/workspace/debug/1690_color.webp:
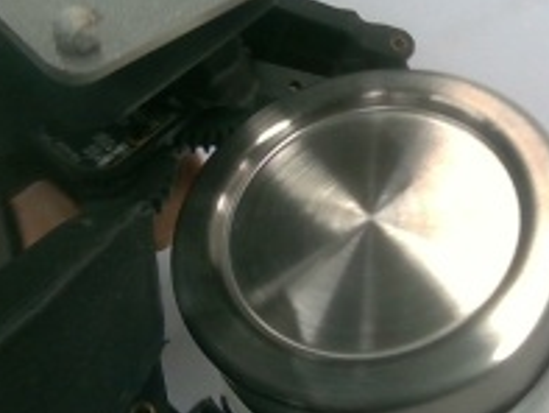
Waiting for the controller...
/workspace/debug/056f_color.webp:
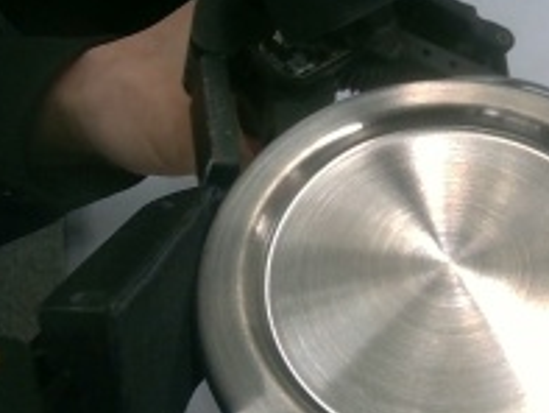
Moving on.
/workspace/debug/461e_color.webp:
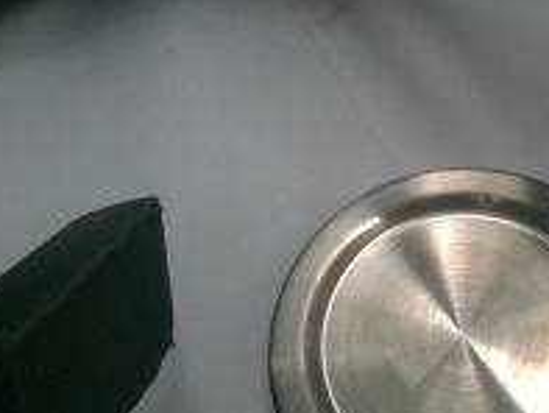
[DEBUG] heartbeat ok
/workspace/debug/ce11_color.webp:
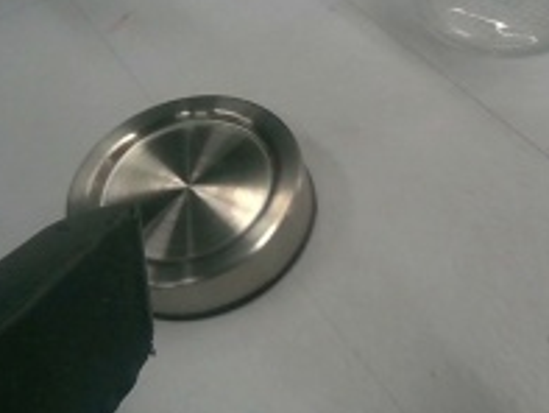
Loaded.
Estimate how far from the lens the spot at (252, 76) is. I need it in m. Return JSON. {"result_m": 0.241}
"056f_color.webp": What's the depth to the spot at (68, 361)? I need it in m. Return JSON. {"result_m": 0.067}
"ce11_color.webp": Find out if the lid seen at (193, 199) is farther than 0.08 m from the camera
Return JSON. {"result": true}
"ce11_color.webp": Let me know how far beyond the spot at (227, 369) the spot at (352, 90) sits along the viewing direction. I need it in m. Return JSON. {"result_m": 0.050}
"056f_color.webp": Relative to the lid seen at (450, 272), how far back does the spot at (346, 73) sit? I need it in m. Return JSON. {"result_m": 0.108}
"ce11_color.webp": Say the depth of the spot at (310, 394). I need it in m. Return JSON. {"result_m": 0.167}
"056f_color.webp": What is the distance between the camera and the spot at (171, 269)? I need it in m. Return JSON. {"result_m": 0.076}
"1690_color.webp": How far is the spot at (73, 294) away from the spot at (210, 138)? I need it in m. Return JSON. {"result_m": 0.077}
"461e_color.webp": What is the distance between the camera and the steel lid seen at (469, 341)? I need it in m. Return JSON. {"result_m": 0.105}
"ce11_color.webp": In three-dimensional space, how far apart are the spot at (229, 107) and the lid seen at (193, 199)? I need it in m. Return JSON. {"result_m": 0.037}
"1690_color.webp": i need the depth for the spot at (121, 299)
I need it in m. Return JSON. {"result_m": 0.081}
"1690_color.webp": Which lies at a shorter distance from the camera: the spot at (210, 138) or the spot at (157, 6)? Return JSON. {"result": "spot at (157, 6)"}
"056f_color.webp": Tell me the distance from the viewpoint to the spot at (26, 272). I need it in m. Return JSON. {"result_m": 1.332}
